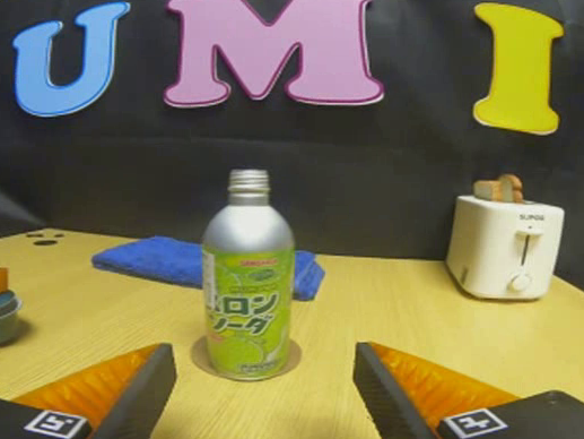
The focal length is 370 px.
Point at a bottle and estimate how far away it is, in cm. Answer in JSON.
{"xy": [250, 234], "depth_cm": 23.8}
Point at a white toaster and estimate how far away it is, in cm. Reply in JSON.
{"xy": [506, 234], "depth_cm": 38.2}
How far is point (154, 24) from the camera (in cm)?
56.7
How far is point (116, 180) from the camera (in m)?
0.71
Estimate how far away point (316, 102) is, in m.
0.55
